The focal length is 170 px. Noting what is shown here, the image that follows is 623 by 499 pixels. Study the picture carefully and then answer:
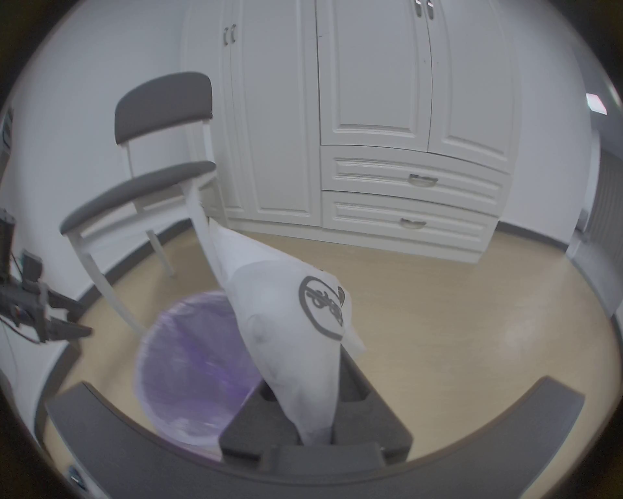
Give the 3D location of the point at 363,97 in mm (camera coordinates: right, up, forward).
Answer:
(180, 528, 447)

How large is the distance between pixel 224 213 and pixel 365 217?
60.6cm

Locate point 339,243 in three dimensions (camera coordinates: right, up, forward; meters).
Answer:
(0.140, 0.031, 0.827)

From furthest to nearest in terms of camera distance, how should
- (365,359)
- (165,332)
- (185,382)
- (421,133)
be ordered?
(421,133)
(365,359)
(165,332)
(185,382)

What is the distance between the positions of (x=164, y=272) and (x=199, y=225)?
2.205 ft

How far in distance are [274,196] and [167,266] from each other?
1.989 feet

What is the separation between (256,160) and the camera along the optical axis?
70.4cm

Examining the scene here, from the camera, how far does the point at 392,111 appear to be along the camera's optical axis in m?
0.444

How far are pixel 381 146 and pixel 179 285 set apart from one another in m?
0.979

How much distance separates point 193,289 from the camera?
589 mm

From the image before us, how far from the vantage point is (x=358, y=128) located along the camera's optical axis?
0.514 metres

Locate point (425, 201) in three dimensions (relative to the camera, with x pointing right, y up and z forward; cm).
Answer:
(44.5, 19.1, 56.8)

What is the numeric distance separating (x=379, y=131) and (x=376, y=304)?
0.597 m

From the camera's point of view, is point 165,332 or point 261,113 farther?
point 261,113

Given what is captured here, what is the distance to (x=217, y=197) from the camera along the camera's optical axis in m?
0.594

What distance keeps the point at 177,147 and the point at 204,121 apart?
0.564 metres

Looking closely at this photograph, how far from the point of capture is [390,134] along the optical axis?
0.489 meters

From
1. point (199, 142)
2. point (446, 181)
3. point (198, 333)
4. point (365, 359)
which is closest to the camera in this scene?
point (198, 333)

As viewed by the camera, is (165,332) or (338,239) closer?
(165,332)

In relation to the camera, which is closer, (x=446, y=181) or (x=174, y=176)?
(x=174, y=176)

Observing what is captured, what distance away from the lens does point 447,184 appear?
499 millimetres

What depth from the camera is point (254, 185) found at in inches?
30.78

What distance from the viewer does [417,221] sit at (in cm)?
62.5
